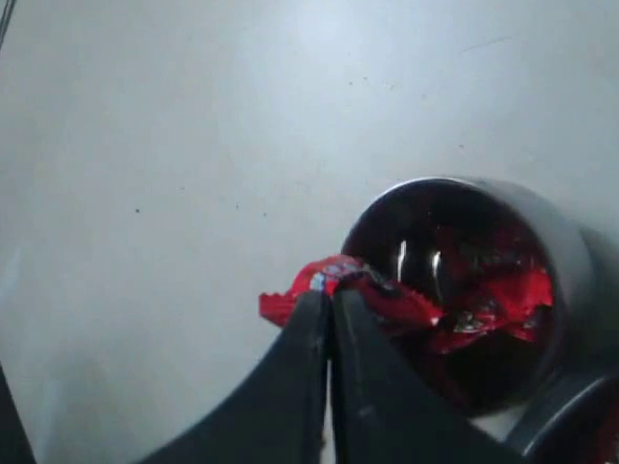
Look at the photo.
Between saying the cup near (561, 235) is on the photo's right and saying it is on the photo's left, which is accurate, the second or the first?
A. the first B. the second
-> A.
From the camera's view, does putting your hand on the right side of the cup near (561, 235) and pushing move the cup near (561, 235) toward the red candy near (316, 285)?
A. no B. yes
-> B.
